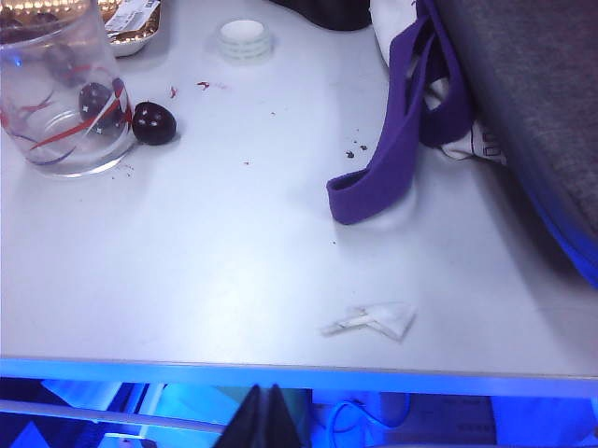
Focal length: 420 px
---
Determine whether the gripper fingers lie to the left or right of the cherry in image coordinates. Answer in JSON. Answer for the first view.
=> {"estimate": "right"}
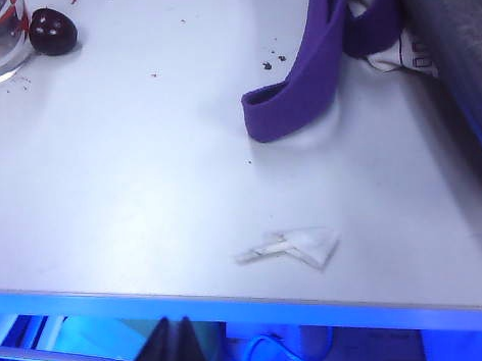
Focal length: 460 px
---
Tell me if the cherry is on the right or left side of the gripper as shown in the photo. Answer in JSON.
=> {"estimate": "left"}
